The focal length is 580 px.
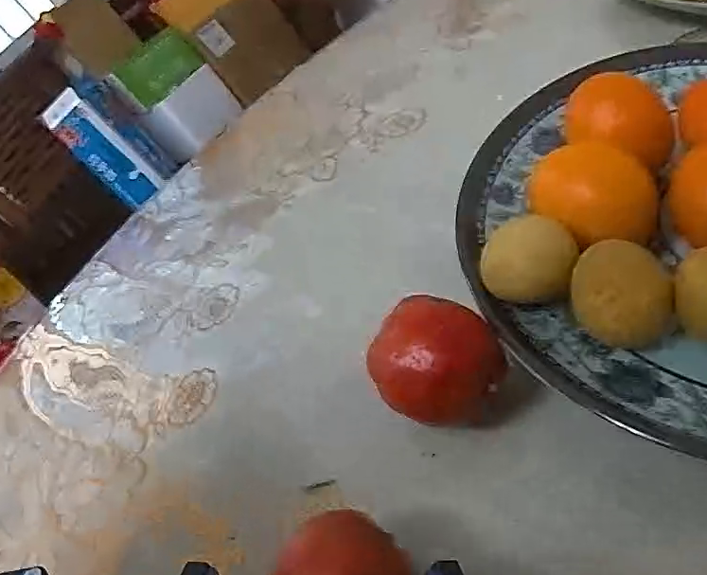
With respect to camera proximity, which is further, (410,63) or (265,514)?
(410,63)

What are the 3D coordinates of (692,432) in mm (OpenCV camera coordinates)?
(70, 26, 102)

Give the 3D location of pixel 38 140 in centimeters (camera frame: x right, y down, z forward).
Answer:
(-99.5, -53.1, 166.7)

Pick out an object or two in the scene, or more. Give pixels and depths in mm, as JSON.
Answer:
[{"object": "glossy table", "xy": [96, 379], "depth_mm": 248}]

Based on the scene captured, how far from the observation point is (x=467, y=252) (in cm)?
15.8

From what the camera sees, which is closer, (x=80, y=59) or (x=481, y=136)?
(x=481, y=136)

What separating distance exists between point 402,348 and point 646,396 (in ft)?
0.19

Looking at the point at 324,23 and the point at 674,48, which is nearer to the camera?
the point at 674,48

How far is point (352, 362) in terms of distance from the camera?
0.589ft

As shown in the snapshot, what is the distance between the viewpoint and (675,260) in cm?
14.5

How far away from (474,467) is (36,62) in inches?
78.84

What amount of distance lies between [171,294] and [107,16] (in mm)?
1576

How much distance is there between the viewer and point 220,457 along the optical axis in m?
0.18

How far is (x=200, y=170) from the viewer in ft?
1.15

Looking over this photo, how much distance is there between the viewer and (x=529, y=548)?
0.12 m

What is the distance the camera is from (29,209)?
1668 millimetres

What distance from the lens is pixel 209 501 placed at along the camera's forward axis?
6.55 inches

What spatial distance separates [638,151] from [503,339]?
0.07 meters
